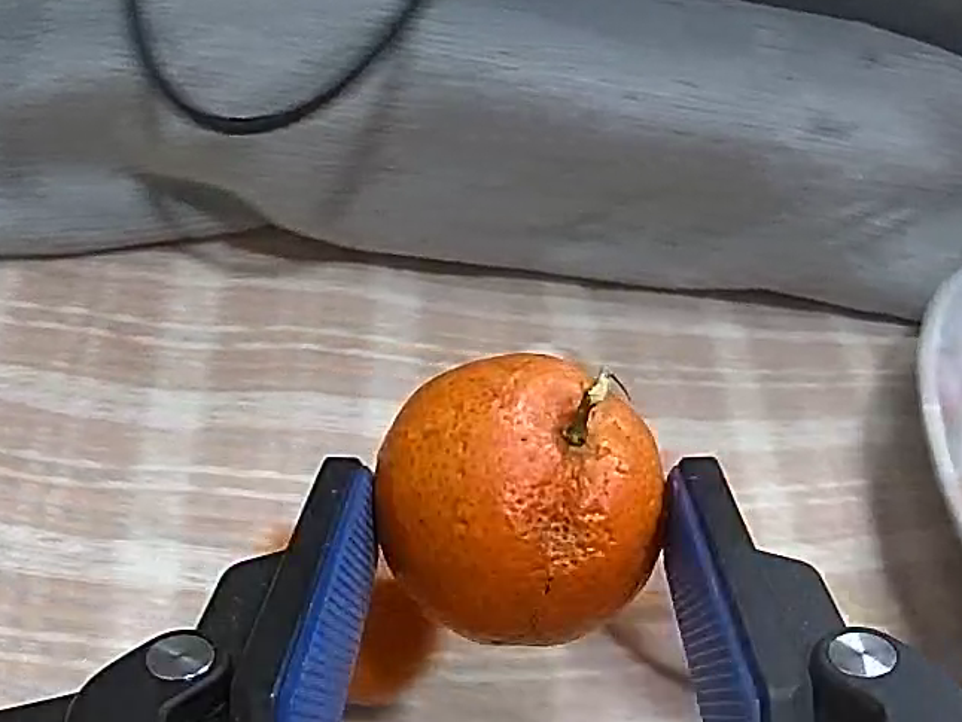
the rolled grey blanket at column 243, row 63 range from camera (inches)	7
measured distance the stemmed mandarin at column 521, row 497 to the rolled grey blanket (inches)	5
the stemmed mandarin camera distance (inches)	4
